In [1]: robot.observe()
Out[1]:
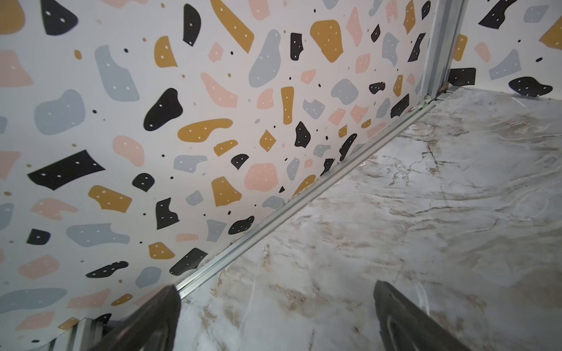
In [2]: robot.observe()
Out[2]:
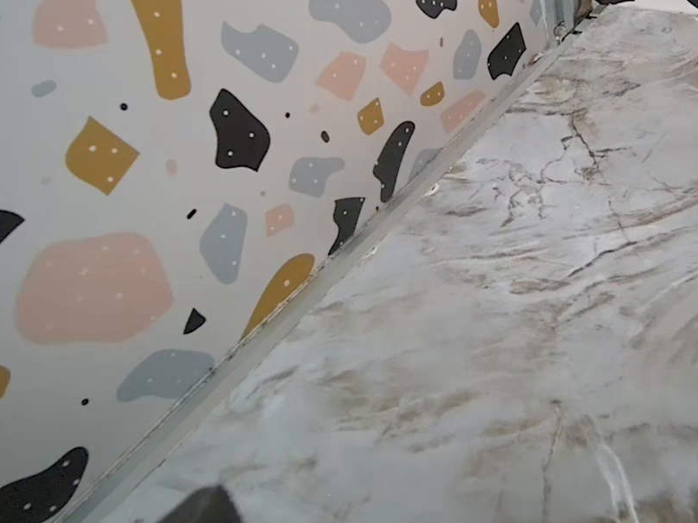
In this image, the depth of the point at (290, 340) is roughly 11.5 inches.
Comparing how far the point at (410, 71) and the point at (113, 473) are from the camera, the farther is the point at (410, 71).
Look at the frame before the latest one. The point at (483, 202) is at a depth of 8.8 inches.
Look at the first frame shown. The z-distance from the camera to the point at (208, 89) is 9.0 inches.
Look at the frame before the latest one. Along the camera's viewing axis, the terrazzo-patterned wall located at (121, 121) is 7.9 inches out.
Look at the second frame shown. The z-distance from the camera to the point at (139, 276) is 12.8 inches.
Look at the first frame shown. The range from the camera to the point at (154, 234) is 10.7 inches.
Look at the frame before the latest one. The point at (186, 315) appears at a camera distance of 9.4 inches.
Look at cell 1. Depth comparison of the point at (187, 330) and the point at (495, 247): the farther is the point at (187, 330).
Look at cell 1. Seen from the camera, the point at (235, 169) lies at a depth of 11.4 inches.
